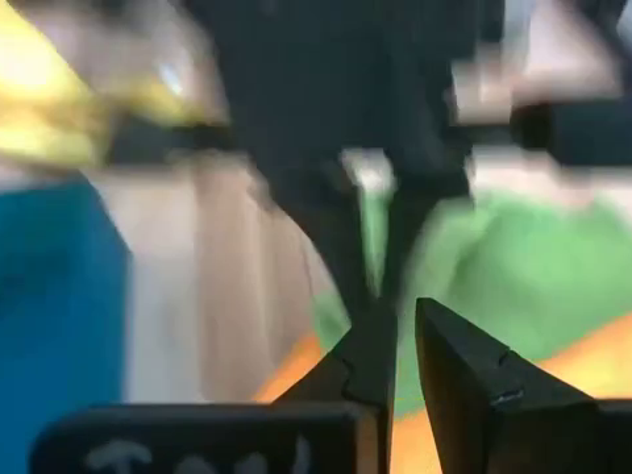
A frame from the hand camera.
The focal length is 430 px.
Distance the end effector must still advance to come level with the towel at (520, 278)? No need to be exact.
Still 6 in.

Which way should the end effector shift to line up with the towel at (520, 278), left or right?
For the towel at (520, 278), it's right.

